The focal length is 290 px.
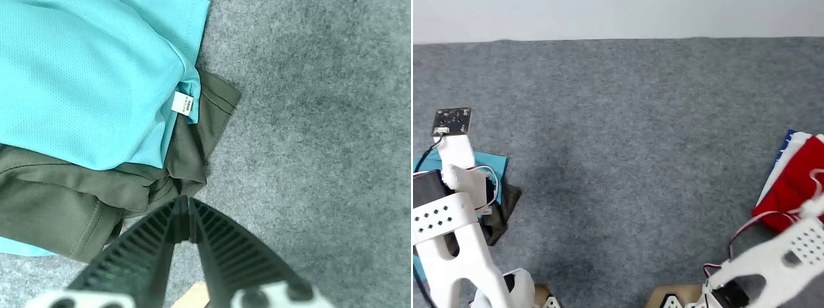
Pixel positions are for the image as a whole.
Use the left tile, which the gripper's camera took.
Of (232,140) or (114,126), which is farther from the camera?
(232,140)

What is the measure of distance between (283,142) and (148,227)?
0.141 meters

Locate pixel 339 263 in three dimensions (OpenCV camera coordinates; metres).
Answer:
(0.104, 0.086, 0.229)

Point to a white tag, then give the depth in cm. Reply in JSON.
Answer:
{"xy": [185, 105], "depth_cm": 19.4}

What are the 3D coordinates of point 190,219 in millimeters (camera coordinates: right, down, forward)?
(-6, 27, 120)

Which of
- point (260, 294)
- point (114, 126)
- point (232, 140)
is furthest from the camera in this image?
point (232, 140)

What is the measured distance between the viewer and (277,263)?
0.284 feet

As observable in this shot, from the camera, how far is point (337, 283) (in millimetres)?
231

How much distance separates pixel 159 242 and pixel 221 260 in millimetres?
23

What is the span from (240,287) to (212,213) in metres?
0.041

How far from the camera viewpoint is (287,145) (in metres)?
0.218

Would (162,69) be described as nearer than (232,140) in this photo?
Yes

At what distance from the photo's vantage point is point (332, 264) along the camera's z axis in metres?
0.229

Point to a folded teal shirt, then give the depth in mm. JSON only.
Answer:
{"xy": [84, 83], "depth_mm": 169}

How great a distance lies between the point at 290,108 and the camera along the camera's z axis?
0.703 feet

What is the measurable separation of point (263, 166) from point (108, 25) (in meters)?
0.143

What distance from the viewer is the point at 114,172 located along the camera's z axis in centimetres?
18.4

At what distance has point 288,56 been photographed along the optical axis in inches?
8.20

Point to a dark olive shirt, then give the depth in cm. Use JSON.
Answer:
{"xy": [58, 200], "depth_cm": 18.5}

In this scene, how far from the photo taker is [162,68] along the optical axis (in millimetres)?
180
